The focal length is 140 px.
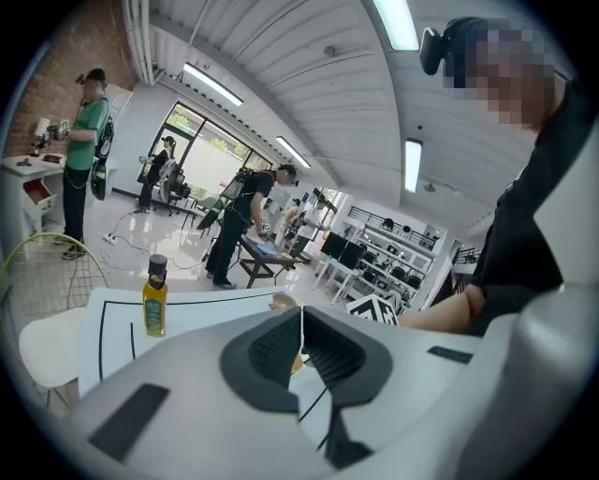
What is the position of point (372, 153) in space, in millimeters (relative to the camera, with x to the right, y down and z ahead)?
(1346, -1593, 2220)

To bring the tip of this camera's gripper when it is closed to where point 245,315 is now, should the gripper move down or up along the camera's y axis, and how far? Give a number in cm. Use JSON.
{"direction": "down", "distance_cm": 21.8}

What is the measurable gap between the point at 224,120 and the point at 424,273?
20.227ft

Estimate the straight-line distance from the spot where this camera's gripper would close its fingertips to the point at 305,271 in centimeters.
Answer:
377.3

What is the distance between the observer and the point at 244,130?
3.256m

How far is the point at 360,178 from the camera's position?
11.074ft

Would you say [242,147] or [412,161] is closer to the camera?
[412,161]

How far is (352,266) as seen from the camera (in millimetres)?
2733

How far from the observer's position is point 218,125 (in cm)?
293.6

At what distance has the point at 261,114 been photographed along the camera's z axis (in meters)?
2.503

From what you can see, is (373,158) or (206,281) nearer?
(206,281)

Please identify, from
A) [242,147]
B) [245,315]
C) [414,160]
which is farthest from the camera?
[242,147]

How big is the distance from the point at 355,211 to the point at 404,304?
2.918 metres

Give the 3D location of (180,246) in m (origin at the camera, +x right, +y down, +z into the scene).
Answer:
(-1.930, 0.110, 1.880)

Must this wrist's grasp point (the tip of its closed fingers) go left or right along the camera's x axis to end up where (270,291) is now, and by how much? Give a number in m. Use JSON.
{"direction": "left", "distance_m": 0.155}

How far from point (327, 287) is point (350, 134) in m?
3.336

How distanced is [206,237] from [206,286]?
5.092 feet

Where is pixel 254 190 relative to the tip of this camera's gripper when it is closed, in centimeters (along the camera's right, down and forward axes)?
(-50.9, -58.2, 134.7)

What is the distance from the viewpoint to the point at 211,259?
5.364 ft

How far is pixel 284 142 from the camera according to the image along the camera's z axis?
266.7 cm

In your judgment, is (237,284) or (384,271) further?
(384,271)

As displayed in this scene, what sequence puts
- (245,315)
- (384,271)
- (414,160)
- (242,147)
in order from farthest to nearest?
(242,147)
(384,271)
(414,160)
(245,315)

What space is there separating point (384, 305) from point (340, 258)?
8.966 ft

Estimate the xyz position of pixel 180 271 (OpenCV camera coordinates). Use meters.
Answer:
(-1.499, 0.402, 1.438)

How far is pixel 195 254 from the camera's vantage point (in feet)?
6.332

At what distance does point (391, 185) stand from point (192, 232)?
4.517 m

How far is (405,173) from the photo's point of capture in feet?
5.698
